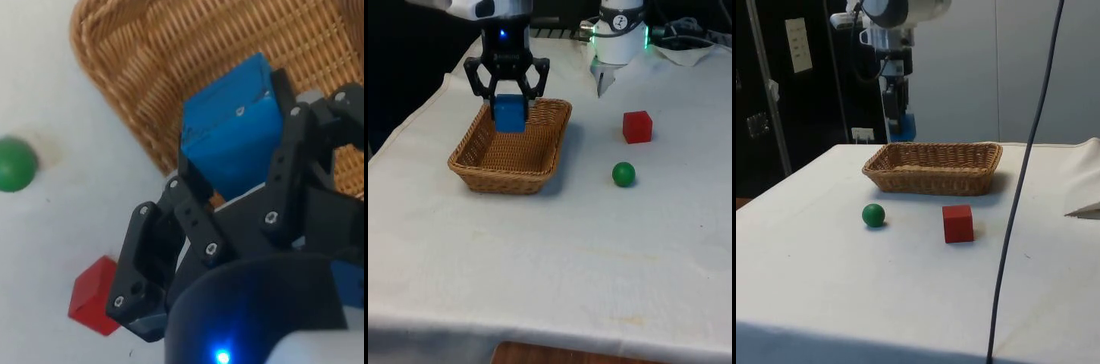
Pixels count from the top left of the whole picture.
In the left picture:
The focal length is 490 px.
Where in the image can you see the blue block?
(231, 136)

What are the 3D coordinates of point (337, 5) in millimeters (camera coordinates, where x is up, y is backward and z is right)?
(122, -342, 107)

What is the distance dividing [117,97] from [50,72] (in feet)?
0.28

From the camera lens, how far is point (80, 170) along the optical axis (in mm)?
436

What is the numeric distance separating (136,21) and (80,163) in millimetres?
143

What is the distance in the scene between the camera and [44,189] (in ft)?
1.47

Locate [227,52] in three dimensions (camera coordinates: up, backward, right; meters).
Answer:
(0.094, -0.356, 0.033)

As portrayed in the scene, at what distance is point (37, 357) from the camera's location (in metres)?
0.60

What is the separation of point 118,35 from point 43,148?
0.14 metres

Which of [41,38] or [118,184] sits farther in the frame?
[118,184]

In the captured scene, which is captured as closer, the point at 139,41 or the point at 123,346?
the point at 139,41

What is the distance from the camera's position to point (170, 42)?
0.35m

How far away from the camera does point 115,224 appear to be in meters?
0.47

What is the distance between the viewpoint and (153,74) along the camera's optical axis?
35.7cm

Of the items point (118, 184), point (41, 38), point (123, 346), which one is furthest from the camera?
point (123, 346)

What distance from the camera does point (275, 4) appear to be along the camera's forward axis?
1.113 ft

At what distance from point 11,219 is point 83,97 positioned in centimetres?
15.5

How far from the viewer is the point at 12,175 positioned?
1.283 feet
